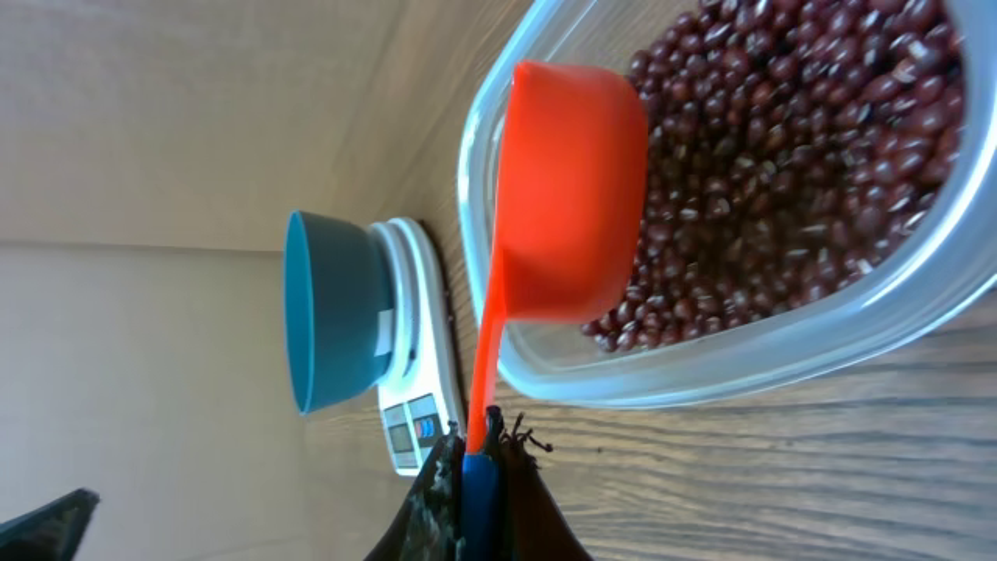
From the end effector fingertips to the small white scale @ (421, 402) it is 0.313 m.
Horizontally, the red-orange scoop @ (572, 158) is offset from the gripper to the right.
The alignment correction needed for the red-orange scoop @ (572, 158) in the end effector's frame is 0.015 m to the right and 0.051 m up.
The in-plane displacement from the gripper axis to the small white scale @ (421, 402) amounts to 0.059 m to the left and 0.182 m down.
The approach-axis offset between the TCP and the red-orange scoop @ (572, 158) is 0.028 m.
